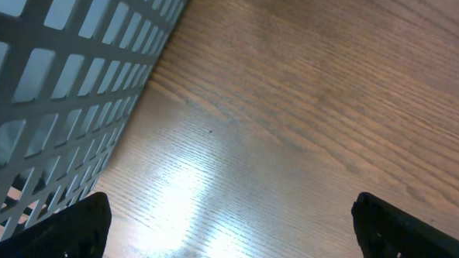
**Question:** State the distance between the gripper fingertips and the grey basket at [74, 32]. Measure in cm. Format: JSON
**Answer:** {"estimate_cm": 11}

